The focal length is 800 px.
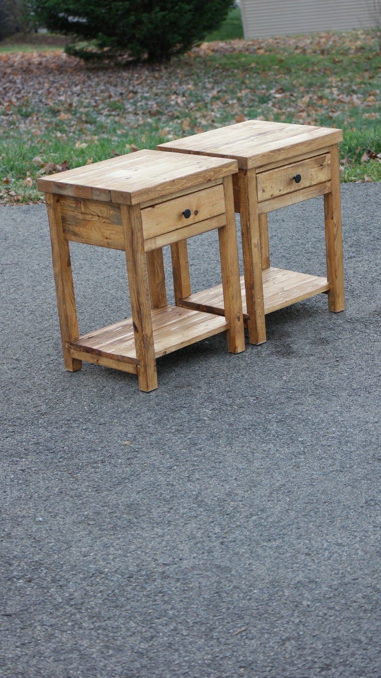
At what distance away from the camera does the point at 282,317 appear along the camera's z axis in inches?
185

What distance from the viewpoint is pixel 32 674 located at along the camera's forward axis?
7.22ft

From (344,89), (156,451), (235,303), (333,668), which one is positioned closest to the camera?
(333,668)

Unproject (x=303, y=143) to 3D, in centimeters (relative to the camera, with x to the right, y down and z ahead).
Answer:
(58, -101, 412)

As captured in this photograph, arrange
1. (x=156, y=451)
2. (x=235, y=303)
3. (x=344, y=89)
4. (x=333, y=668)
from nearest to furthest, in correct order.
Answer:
(x=333, y=668), (x=156, y=451), (x=235, y=303), (x=344, y=89)

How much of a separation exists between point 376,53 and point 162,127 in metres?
6.64

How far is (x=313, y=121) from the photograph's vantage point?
35.3ft

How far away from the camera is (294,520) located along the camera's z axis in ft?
9.11

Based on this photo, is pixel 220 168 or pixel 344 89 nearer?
pixel 220 168

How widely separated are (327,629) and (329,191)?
2.71 meters

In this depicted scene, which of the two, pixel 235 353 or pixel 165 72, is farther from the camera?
pixel 165 72

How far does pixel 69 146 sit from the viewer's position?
9.21 meters

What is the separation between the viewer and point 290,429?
11.1ft

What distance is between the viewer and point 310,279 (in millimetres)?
4715

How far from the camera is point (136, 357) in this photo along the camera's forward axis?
382 centimetres

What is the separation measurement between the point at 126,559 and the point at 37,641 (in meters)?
0.42

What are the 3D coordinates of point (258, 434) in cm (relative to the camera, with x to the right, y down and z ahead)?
(29, 40, 337)

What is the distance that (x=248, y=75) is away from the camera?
570 inches

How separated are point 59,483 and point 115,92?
1177cm

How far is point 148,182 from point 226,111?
356 inches

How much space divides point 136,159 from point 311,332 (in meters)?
1.32

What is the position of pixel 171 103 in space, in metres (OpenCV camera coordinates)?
(-0.31, -3.80, 12.95)

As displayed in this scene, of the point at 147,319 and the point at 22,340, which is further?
the point at 22,340
